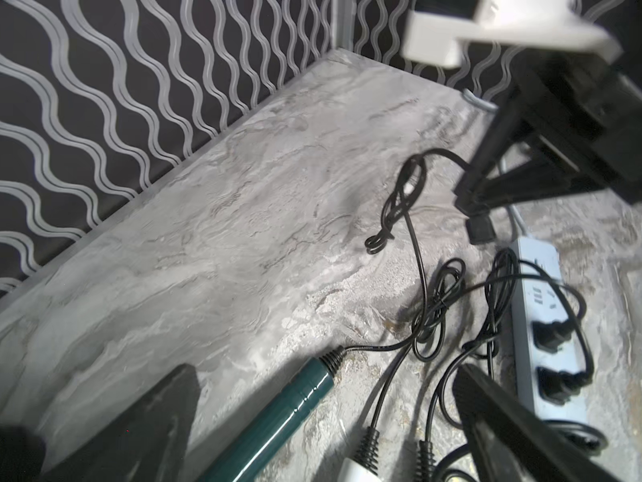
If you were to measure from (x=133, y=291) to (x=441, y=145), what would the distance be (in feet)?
1.602

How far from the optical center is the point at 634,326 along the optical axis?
30.1cm

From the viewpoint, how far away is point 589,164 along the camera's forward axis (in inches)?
6.45

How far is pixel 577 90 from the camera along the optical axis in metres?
0.139

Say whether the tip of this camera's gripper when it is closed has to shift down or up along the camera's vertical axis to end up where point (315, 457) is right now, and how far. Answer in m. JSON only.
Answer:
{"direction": "down", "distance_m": 0.134}

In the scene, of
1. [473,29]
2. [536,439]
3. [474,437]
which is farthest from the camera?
[473,29]

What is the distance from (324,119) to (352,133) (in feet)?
0.202

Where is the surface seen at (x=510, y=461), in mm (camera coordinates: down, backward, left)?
(59, -79, -54)

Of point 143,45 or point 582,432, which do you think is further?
point 143,45

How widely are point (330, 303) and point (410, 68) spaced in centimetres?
57.4

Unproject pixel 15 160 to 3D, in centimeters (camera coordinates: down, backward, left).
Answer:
(-8.0, -29.3, 32.6)

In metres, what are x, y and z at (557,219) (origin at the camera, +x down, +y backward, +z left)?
(-0.029, -0.372, -0.335)

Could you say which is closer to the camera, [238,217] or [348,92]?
[238,217]

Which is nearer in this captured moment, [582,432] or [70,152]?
[582,432]

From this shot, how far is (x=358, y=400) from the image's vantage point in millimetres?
270

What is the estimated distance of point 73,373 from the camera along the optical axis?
27.9 centimetres

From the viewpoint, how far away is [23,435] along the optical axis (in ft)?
0.743

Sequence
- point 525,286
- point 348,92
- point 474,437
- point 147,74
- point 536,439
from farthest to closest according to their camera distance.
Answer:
point 348,92 → point 147,74 → point 525,286 → point 474,437 → point 536,439

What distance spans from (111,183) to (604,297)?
2.127ft

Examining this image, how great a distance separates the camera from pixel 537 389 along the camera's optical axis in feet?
0.821

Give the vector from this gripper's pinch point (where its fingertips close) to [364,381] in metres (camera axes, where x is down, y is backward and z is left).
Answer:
(0.086, -0.179, -0.042)

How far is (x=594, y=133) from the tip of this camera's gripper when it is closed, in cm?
19.5

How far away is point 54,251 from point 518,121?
0.519 metres

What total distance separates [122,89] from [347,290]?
367mm

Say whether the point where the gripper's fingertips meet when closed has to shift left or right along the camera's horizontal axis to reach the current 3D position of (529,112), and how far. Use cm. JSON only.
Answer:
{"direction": "right", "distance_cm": 12.8}

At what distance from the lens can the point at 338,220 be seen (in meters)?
0.372

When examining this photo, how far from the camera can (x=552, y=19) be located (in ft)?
0.401
